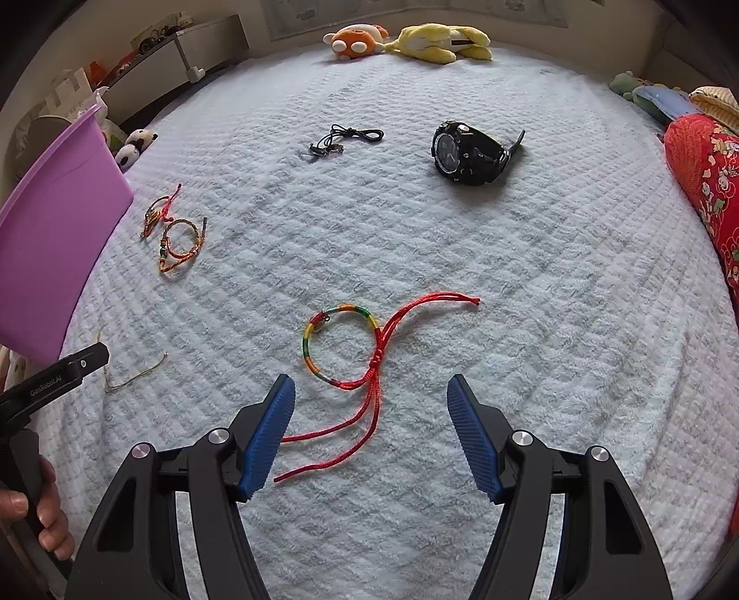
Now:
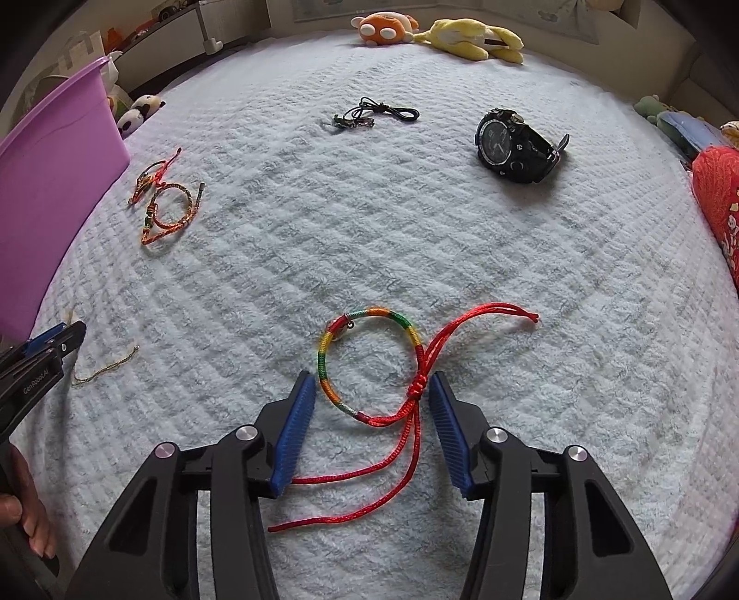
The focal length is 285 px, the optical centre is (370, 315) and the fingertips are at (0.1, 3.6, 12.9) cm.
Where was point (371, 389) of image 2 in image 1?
[345, 366]
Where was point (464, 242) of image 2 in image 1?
[416, 245]
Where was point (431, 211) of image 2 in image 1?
[389, 224]
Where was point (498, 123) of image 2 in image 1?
[447, 136]
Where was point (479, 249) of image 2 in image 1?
[428, 250]
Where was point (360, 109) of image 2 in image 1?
[331, 136]
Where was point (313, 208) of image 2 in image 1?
[296, 233]
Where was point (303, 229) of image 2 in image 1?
[289, 250]
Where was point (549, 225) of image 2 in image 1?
[497, 220]
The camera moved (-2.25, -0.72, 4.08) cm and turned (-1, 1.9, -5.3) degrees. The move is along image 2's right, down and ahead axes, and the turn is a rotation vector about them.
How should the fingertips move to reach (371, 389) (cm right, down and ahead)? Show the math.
Match in image 1: (345, 366)
Lens distortion: small
Without the rotation = (345, 366) rotated by (1, -1.9, 5.3) degrees = (331, 358)
Disparity in x = 331 − 371 = -40 px
Pixels from centre = 331 − 370 = -39 px
Depth = (focal length × move right − pixels from centre × move ahead) / disparity = (285 × (-2.25) − (-39) × 4.08) / (-40) = (-641.25 − (-159.12)) / (-40) = -482.13 / (-40) = 12.1 cm
Right of the camera = (x − centre x) × depth / focal length = (371 − 370) × 12.1 / 285 = 0.0 cm
Down from the camera = (y − centre y) × depth / focal length = (389 − 315) × 12.1 / 285 = 3.1 cm
Offset = (right, down, depth) − fingertips = (0.0, 3.1, 12.1) − (0.1, 3.6, 12.9) = (-0.1, -0.5, -0.8) cm
Between the fingers? yes
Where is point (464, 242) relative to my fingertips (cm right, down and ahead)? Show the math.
Match in image 1: (416, 245)
Lens distortion: too large to triangulate
Depth by eye ≈ 14.9 cm
Right of the camera ≈ 5.2 cm
Down from the camera ≈ -4.1 cm
Offset = (right, down, depth) − fingertips = (5.2, -4.1, 14.9) − (0.1, 3.6, 12.9) = (5.1, -7.7, 2.0) cm
Between the fingers? no
